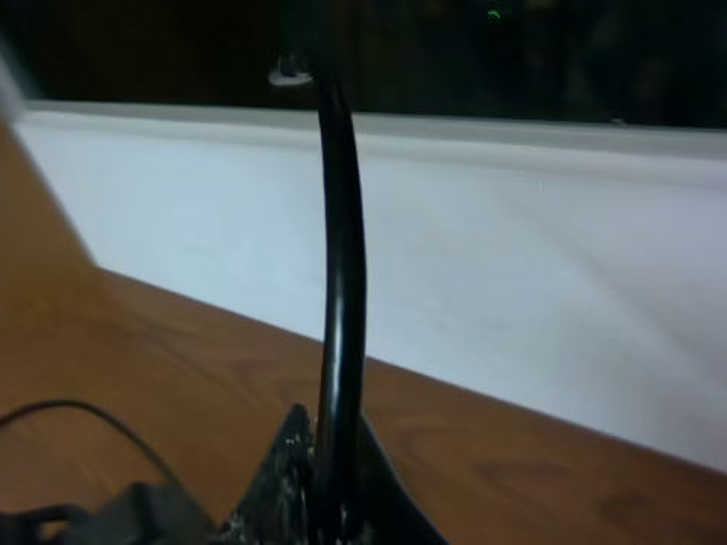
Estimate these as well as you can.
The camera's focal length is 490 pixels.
(1) Which is nearest the camera out of the spot at (100, 226) and the spot at (270, 421)?
1. the spot at (270, 421)
2. the spot at (100, 226)
Solution: 1
(2) Find the depth of the spot at (44, 21).
1. 128.2 cm
2. 50.1 cm
3. 80.1 cm
Solution: 3
(3) Along the viewing direction, how far away is the spot at (542, 141)?
1. 30.7 cm
2. 45.3 cm
3. 20.8 cm
4. 14.1 cm
Solution: 2
(4) distance camera the spot at (659, 513)
1. 222.5 cm
2. 111.5 cm
3. 55.8 cm
Solution: 3
(5) What is the depth value of the spot at (526, 146)?
1. 45.5 cm
2. 94.7 cm
Solution: 1
